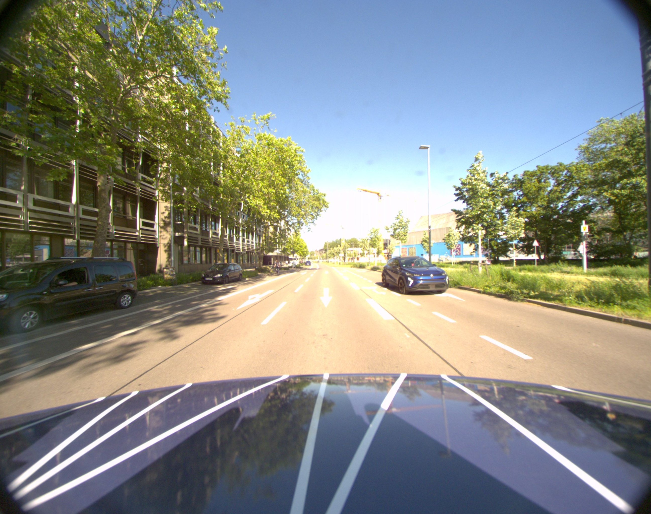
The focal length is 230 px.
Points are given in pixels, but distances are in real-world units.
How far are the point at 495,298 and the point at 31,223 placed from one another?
2286 cm

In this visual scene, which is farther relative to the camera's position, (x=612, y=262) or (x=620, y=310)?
(x=612, y=262)

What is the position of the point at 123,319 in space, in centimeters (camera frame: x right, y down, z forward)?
(-662, 194, 746)

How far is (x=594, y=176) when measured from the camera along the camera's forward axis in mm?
30562

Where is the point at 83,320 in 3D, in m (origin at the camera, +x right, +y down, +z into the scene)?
(-7.64, 1.92, 7.18)

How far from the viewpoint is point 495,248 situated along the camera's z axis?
39883 mm

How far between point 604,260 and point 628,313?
4184cm

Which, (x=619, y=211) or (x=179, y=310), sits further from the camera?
(x=619, y=211)

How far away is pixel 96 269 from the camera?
24.1 feet

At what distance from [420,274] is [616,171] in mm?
34320

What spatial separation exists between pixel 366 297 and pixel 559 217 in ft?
147

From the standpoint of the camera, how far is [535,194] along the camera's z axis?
117ft

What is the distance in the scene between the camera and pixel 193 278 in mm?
17558

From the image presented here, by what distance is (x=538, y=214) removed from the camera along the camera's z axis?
33295 mm

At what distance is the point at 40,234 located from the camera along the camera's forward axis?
13.8 meters

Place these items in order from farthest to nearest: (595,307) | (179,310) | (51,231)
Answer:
1. (51,231)
2. (179,310)
3. (595,307)

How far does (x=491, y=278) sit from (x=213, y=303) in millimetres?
12214

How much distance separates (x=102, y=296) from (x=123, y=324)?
1.60 metres

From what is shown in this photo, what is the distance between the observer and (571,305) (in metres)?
5.78

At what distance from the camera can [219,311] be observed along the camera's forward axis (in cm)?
796

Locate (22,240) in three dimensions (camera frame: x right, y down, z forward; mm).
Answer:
(-18035, -1156, 13567)

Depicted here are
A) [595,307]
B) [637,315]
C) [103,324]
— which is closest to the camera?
[637,315]

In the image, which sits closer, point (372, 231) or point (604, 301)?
point (604, 301)
